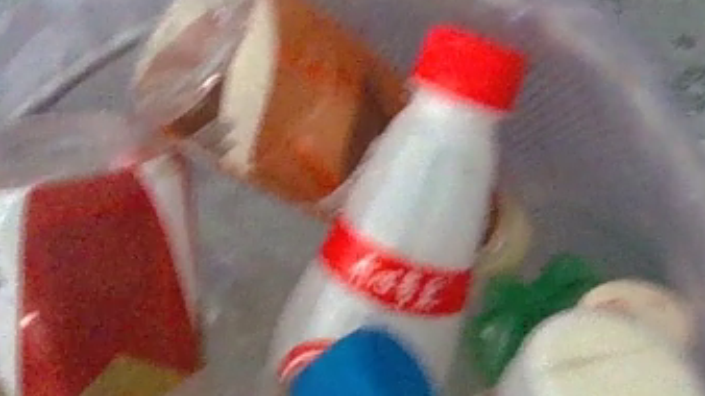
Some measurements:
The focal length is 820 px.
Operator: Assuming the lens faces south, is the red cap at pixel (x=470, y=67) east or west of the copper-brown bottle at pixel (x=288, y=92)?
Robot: west
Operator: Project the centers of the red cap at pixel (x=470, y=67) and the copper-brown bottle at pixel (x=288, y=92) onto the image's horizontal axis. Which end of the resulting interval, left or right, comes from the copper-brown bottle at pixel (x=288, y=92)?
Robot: left
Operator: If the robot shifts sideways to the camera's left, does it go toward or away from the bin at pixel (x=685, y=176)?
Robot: away from
